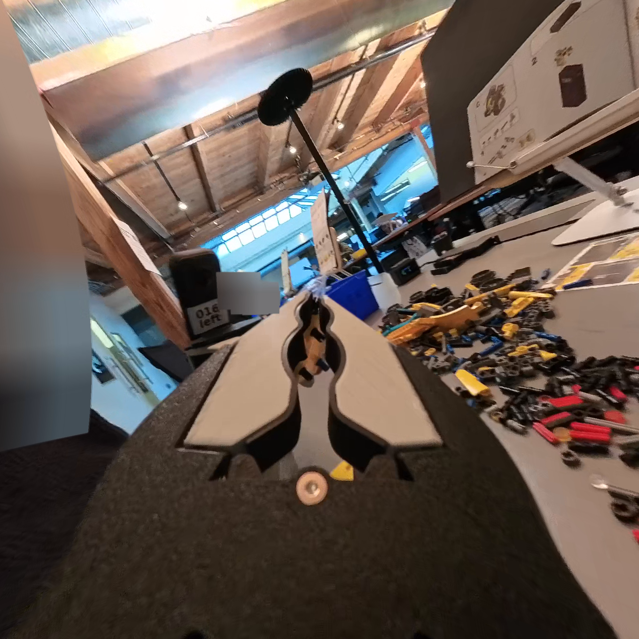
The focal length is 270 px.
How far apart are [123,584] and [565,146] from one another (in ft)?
1.63

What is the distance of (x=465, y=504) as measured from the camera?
0.05m

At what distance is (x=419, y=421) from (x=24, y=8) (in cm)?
252.1

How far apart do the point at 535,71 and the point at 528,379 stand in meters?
0.39

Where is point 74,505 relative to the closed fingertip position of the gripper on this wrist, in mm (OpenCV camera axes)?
(-179, 150, 43)

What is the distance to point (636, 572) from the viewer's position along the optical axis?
10.2 centimetres

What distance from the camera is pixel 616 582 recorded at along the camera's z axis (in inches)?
4.05

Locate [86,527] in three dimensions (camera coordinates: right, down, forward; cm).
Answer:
(-4.3, 3.9, 5.0)

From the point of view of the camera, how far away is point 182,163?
4.32m

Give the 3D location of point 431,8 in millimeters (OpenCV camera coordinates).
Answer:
(1170, -3239, 2792)

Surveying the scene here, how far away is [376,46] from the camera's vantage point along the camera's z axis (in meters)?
4.14

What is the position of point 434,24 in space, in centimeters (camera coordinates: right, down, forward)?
(173.8, -446.5, 405.3)

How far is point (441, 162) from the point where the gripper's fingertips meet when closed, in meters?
0.52

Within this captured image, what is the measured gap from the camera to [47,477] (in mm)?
189

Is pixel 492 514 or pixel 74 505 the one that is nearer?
pixel 492 514

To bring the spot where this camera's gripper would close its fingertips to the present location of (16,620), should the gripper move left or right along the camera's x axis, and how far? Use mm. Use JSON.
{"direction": "left", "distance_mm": 153}

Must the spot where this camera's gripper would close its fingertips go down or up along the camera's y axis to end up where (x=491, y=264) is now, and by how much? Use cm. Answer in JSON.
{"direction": "up", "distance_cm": 9.0}

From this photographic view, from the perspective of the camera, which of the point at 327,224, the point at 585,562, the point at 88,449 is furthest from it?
the point at 327,224

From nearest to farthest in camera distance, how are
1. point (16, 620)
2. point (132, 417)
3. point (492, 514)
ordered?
point (492, 514) < point (16, 620) < point (132, 417)

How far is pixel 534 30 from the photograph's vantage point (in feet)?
1.08

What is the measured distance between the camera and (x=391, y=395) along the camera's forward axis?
0.08 m

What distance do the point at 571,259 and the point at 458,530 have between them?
0.44m

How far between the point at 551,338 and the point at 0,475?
1.407ft

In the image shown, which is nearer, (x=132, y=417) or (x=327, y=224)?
(x=327, y=224)

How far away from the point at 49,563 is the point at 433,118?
0.74 meters

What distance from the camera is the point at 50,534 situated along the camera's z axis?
17.4cm

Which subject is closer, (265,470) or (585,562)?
(265,470)
